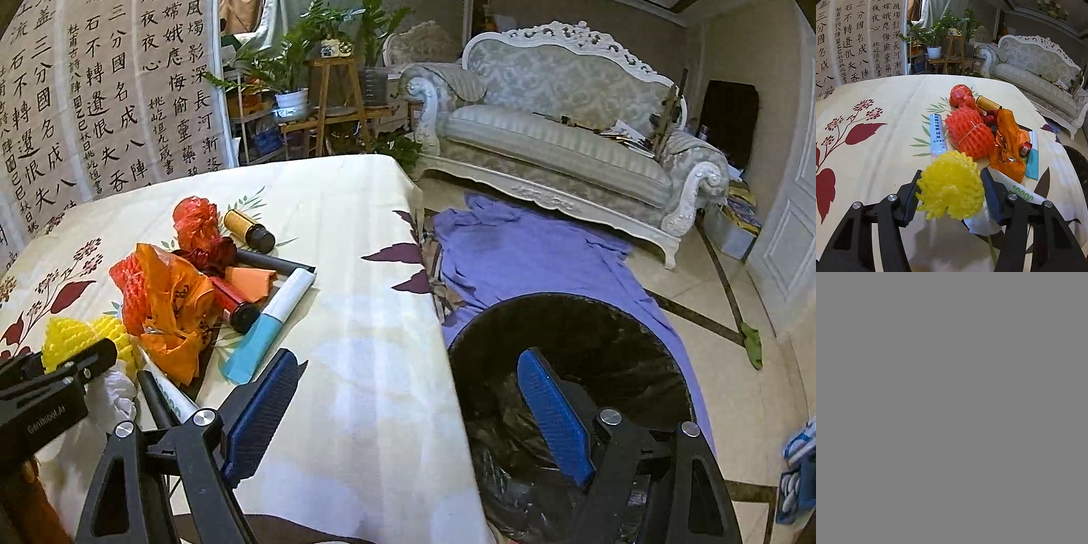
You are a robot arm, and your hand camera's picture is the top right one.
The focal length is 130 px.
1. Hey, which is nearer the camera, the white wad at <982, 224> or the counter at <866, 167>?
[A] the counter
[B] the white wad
B
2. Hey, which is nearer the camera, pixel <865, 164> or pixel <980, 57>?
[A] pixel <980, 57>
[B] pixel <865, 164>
B
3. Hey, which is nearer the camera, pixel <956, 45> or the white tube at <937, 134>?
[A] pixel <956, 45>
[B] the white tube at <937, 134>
B
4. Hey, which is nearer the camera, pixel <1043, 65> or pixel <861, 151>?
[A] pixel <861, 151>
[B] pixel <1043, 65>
A
